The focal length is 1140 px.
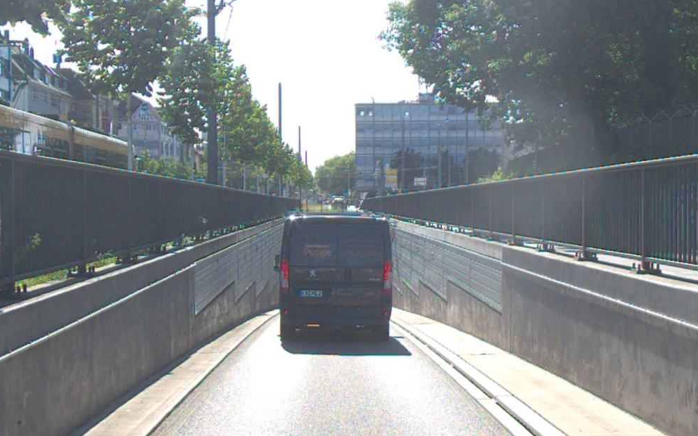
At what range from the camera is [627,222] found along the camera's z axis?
1163 cm

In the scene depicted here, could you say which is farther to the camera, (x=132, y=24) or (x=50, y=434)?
(x=132, y=24)

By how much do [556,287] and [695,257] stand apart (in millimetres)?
4436

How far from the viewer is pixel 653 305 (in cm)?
984

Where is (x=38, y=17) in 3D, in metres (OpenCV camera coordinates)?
(-3.25, -2.00, 11.94)

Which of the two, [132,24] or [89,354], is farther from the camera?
[132,24]

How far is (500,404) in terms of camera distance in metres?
11.3

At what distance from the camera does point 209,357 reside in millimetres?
15790

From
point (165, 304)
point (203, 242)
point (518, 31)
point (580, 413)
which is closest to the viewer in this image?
point (580, 413)

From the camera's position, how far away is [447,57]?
195 feet

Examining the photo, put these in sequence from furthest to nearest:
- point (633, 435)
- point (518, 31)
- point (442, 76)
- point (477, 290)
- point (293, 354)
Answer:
point (442, 76), point (518, 31), point (477, 290), point (293, 354), point (633, 435)

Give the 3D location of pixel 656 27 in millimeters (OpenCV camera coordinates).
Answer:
(11736, -6942, 43446)

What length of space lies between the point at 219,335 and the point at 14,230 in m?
13.0

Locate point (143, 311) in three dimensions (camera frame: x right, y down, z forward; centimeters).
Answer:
(-227, 98, 1254)

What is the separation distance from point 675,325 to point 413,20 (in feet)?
163

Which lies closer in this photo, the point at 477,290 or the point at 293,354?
the point at 293,354

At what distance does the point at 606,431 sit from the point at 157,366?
6.05 m

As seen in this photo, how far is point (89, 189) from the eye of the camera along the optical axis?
422 inches

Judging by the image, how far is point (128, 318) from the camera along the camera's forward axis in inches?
455

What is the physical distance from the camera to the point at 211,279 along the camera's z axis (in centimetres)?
1997

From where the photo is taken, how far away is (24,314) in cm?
758

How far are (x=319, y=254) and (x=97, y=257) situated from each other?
9.21m

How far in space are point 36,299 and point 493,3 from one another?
46.7m
